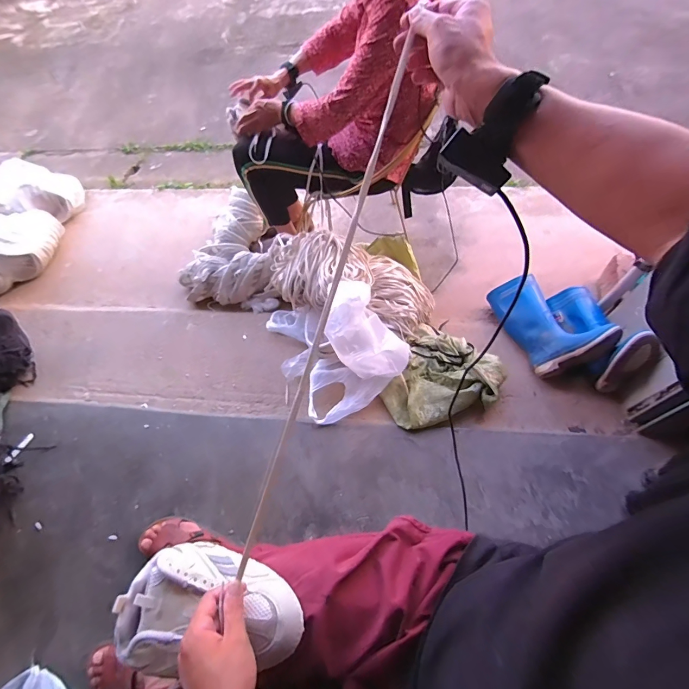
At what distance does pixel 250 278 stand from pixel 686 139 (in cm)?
114.2

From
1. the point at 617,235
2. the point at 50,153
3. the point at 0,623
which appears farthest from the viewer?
the point at 50,153

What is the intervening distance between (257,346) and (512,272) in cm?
99.2

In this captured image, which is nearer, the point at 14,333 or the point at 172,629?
the point at 172,629

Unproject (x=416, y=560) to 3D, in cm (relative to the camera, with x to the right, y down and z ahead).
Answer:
(9.0, 27.4, 46.8)

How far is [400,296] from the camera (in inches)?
44.30

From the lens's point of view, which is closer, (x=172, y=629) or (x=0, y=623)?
(x=172, y=629)

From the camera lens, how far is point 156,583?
420 mm

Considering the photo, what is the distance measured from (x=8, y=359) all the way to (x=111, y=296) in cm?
37.8

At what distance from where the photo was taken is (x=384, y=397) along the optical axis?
104.2 centimetres

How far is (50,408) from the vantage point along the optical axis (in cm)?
105.2

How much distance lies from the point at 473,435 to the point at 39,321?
143.0 centimetres

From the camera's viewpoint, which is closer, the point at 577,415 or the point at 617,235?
the point at 617,235

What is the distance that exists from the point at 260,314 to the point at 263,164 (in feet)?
1.530

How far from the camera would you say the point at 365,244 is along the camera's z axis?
1.429 metres

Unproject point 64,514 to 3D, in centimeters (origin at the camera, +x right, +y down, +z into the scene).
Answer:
(-70.1, 42.8, 89.4)

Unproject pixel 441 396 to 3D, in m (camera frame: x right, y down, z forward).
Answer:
(0.261, 0.143, 1.007)

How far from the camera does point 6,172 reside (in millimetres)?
1519

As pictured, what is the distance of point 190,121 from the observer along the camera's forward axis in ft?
6.688

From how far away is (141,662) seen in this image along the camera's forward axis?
0.394 metres

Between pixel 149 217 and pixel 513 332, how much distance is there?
154.7cm

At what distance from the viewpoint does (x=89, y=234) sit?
1542 mm

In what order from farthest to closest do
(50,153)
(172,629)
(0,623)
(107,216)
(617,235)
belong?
(50,153)
(107,216)
(0,623)
(172,629)
(617,235)
